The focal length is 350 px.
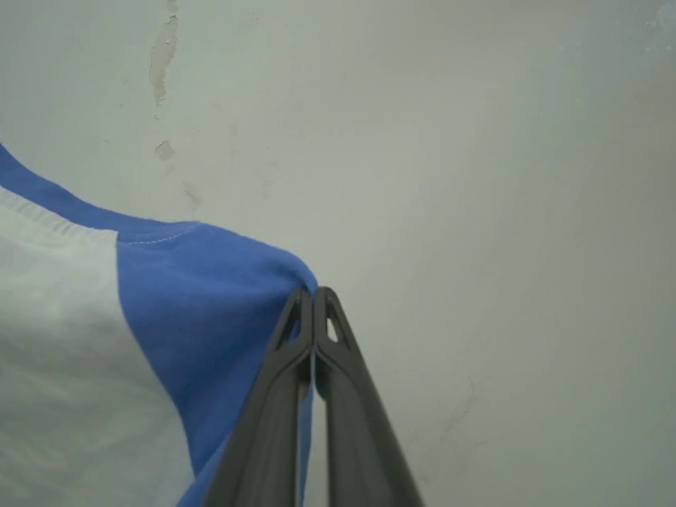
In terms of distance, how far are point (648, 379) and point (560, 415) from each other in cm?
8.5

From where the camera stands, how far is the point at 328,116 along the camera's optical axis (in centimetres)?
34.0

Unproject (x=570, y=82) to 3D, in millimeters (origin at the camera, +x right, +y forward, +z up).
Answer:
(218, 334, 161)

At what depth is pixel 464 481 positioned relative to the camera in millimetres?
302

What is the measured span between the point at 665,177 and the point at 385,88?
26.7cm

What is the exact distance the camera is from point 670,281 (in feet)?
1.031

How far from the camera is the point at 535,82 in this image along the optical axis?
1.101 ft

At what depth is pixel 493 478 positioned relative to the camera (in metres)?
0.301

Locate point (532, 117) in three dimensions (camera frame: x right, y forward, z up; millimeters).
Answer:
(180, 331, 126)

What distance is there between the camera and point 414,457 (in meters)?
0.304

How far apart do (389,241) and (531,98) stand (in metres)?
0.189

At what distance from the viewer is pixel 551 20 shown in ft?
1.133

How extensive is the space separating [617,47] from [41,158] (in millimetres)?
585

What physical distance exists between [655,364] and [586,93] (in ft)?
0.826

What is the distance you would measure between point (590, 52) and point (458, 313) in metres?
0.279

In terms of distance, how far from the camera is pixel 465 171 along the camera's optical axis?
329 millimetres

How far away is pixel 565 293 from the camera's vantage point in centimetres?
31.8

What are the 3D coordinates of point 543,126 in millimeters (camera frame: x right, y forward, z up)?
(189, 329, 117)
